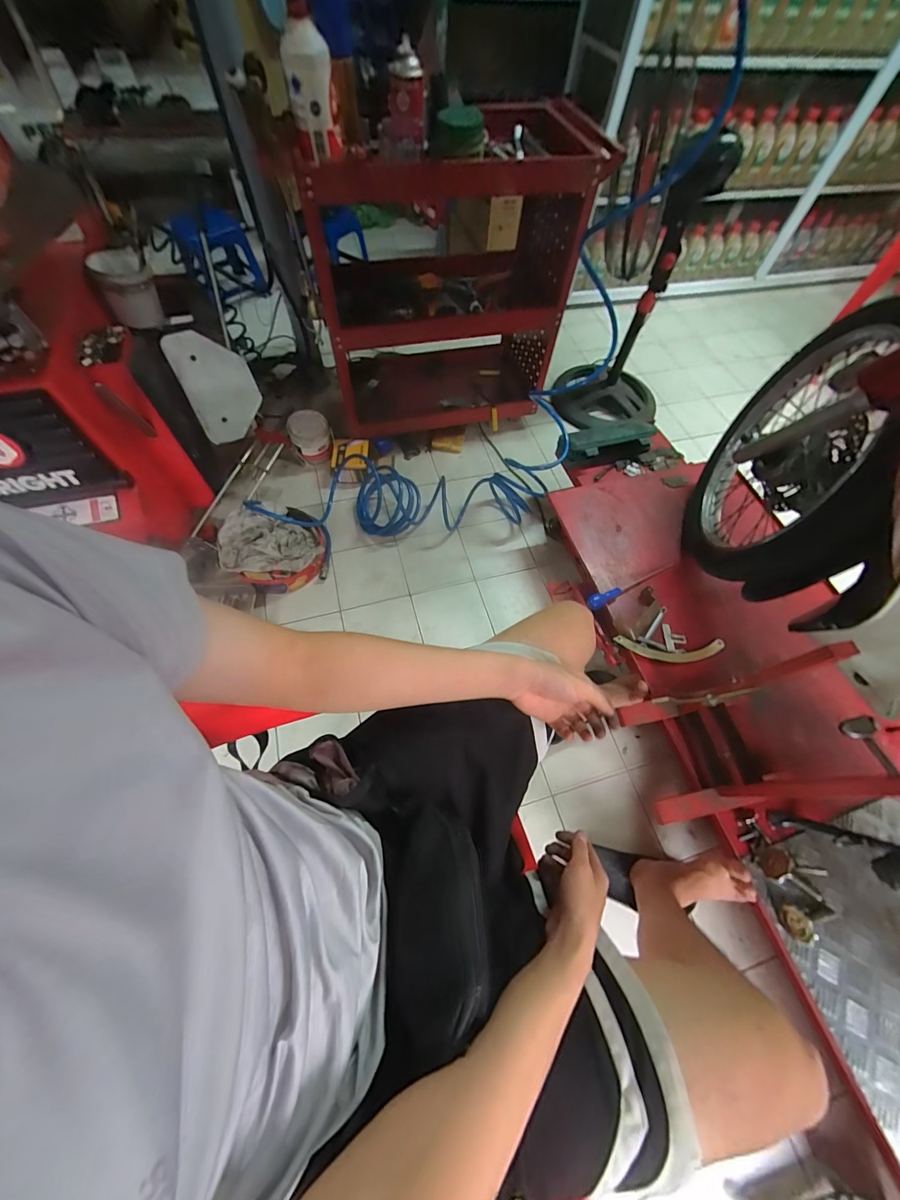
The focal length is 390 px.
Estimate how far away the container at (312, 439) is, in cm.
125.4
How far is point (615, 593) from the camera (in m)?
0.934
